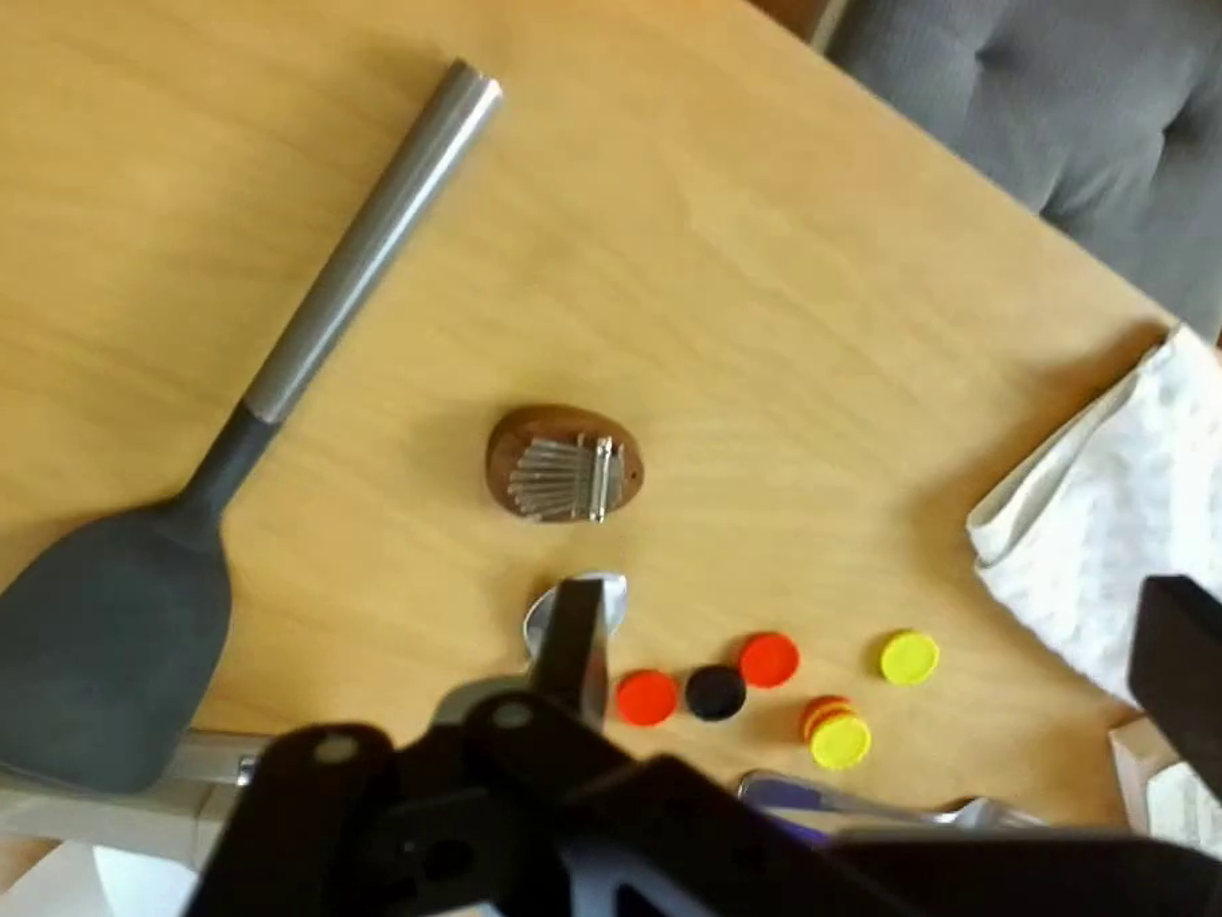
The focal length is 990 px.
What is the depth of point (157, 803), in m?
0.432
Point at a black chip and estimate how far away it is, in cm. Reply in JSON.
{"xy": [715, 693], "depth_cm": 50.8}
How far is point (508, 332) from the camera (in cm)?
42.1
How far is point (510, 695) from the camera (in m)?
0.116
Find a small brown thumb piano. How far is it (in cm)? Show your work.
Location: (565, 464)
Edge pixels: (485, 464), (643, 464)
Apparent size = 643 - 485 = 158 px
Actual size ≈ 6.9 cm
Depth = focal length * actual size / apparent size = 990 * 6.9 / 158 = 43.2 cm
